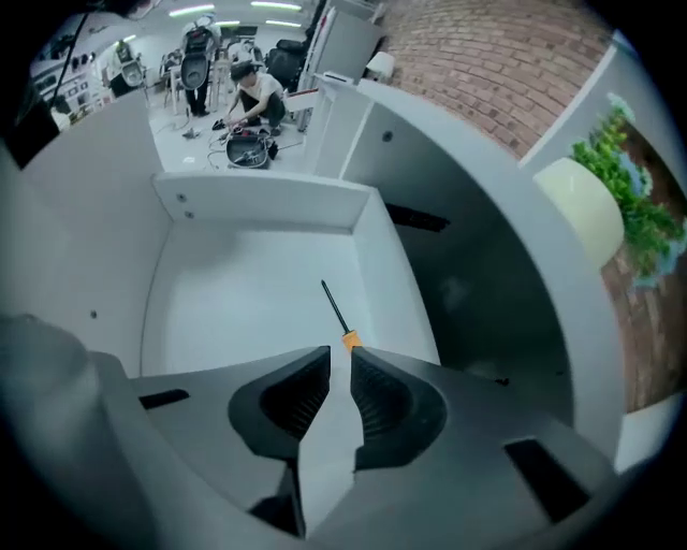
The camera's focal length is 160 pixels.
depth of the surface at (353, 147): 7.0 inches
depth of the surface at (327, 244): 9.8 inches
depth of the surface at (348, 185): 8.1 inches
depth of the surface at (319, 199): 8.2 inches
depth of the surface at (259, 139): 42.1 inches
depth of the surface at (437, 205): 11.3 inches
